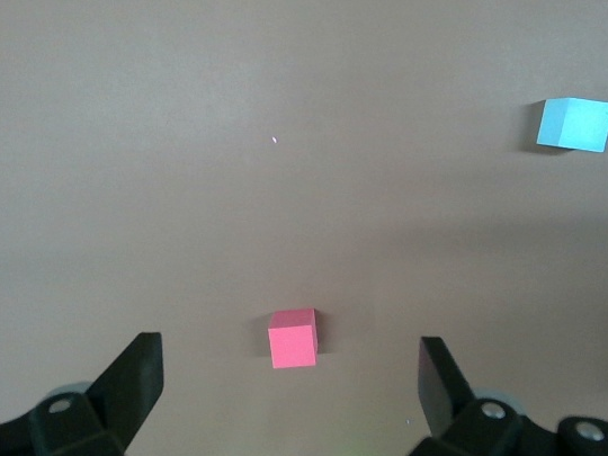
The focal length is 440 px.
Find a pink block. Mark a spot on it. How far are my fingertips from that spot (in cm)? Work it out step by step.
Where the fingertips would meet: pixel (291, 358), depth ≈ 16.4 cm
Pink block: pixel (291, 330), depth ≈ 59.6 cm
Ahead = object depth - fingertip depth = 59.6 - 16.4 = 43.2 cm
Right of the fingertips ≈ -2.8 cm
Down from the fingertips ≈ 12.4 cm
Distance = sqrt(ahead^2 + right^2 + down^2) = sqrt(43.2^2 + (-2.8)^2 + 12.4^2) = 45.0 cm
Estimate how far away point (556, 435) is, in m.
0.101
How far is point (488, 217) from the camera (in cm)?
62.6
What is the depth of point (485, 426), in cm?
9.9
